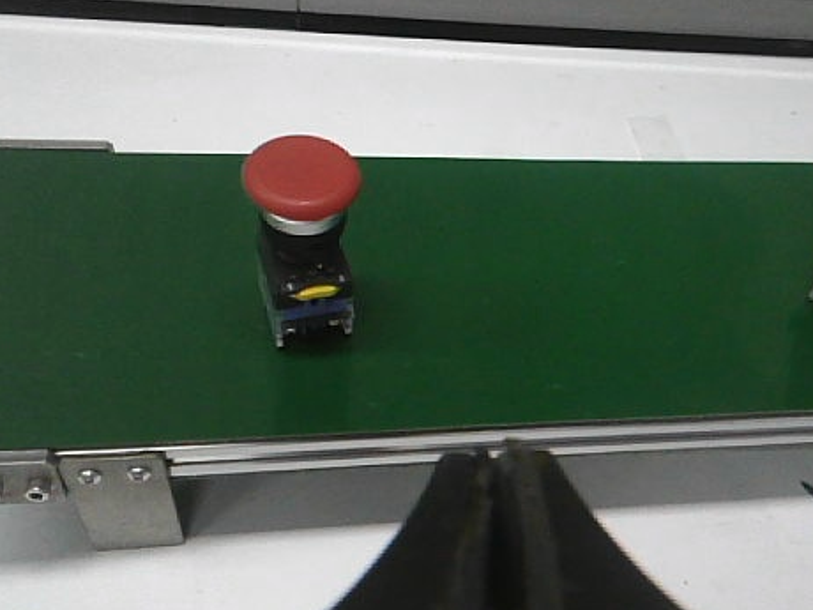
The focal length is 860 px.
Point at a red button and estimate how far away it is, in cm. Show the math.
Pixel: (303, 179)
Edge pixels: (243, 177), (361, 177)
Size in the image = 361 − 243 = 118 px
True size ≈ 3.7 cm
Depth = focal length × true size / size in the image = 860 × 3.7 / 118 = 27.0 cm
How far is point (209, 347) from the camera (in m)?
0.32
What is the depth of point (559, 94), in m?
0.57
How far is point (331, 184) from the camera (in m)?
0.28
